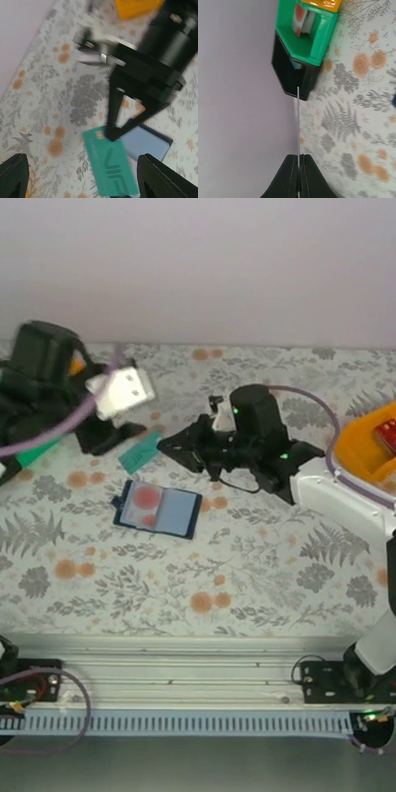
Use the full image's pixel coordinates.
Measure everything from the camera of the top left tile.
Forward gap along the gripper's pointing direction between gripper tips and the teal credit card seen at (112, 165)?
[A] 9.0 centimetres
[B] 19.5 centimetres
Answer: A
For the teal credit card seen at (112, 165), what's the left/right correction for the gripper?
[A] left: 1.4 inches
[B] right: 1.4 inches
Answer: B
